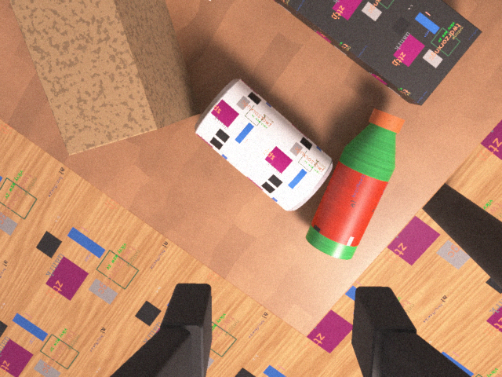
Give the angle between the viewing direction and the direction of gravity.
15°

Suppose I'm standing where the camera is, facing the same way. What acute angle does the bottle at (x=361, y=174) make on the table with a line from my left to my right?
69°

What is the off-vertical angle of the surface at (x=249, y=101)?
41°

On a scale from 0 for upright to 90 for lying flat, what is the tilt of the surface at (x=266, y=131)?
61°

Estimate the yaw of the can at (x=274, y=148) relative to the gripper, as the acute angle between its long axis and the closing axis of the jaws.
40°

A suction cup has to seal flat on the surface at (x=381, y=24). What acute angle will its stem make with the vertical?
0°

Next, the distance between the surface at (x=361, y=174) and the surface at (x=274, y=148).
8 centimeters

